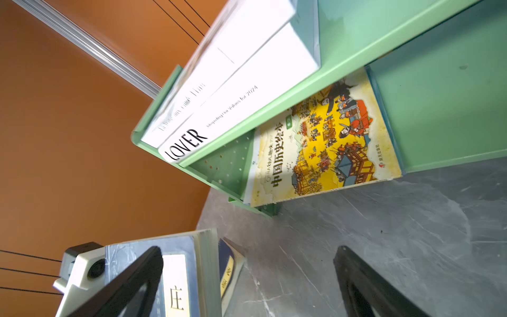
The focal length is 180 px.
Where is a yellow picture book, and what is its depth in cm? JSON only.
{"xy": [324, 148], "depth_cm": 28.0}
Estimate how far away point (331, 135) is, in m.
0.281
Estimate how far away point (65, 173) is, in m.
0.563
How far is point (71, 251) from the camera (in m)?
0.203
